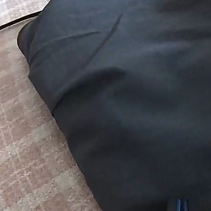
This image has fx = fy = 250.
Of pixel 153,57 and pixel 49,9, which lies nearer to the camera?
Answer:
pixel 153,57
Please tell me the depth of pixel 185,97 as seen from the camera. No need to be exact.
Answer:
roughly 132 millimeters
I wonder if pixel 104,135 is further away from the camera than pixel 22,13. Yes or no?
Answer:
no
